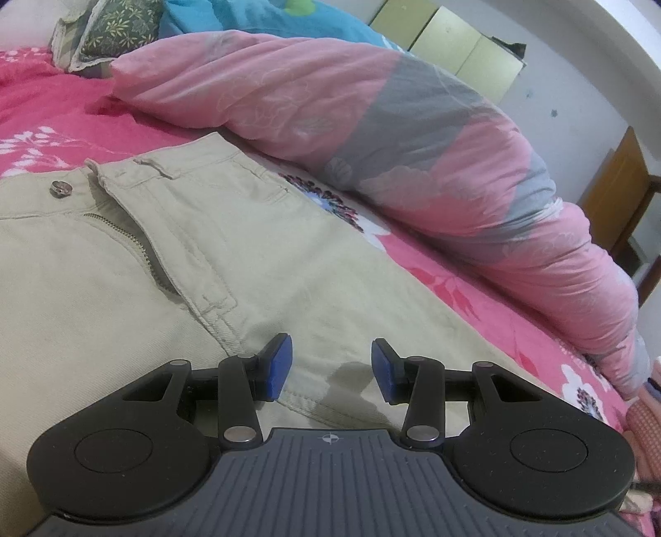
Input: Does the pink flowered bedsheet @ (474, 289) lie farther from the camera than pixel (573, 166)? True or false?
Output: false
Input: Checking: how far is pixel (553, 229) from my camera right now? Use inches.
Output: 16.8in
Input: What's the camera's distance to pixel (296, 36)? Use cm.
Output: 33.9cm
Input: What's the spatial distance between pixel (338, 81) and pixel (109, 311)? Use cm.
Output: 33.9cm
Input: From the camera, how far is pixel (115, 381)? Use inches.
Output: 3.4in
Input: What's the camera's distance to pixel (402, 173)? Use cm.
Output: 40.1cm
